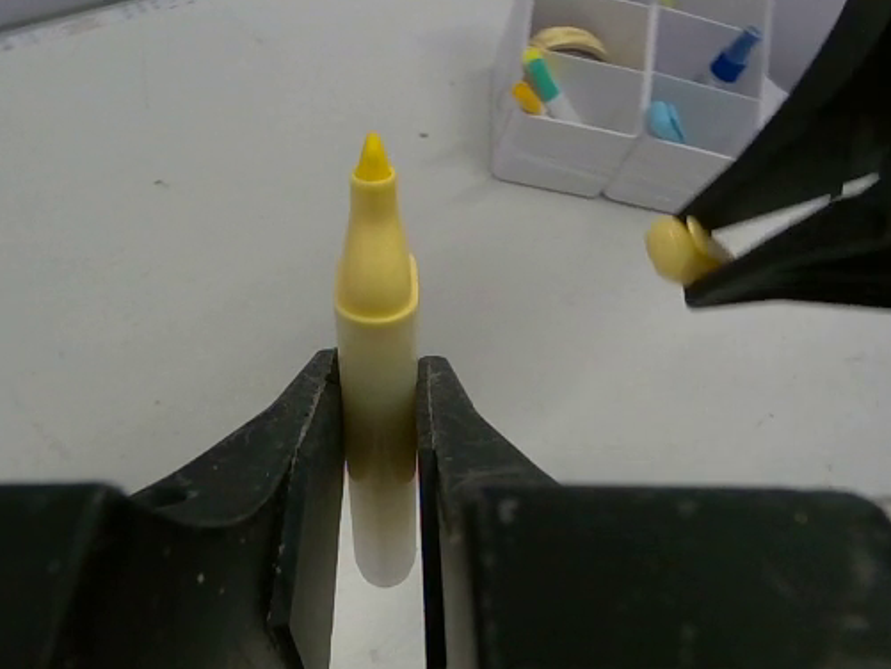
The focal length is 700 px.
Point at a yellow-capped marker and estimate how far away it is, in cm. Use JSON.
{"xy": [377, 282], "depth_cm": 11.0}
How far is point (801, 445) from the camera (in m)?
0.473
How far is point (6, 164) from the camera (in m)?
0.466
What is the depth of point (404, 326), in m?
0.115
